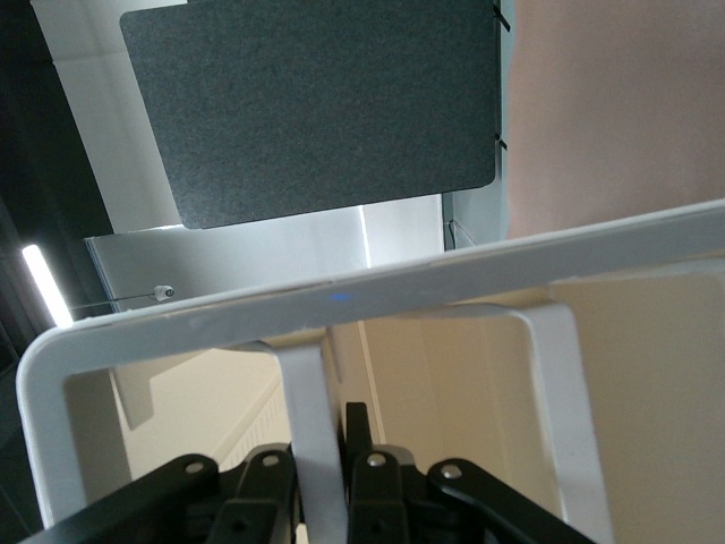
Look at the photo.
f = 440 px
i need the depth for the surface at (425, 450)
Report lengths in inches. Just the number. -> 13
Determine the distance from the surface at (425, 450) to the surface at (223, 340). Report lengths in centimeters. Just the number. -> 26
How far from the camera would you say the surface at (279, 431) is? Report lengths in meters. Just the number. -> 0.26
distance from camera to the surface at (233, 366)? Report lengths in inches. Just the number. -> 9
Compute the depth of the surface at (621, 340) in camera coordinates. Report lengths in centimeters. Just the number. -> 17
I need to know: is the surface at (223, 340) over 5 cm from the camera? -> Yes
